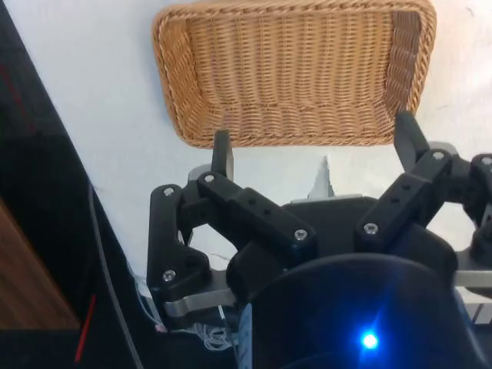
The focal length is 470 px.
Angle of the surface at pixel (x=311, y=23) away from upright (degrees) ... 87
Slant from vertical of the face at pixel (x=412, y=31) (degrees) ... 16
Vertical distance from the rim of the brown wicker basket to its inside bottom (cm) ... 5.3
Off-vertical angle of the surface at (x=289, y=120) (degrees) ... 25
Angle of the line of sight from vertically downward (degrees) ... 44
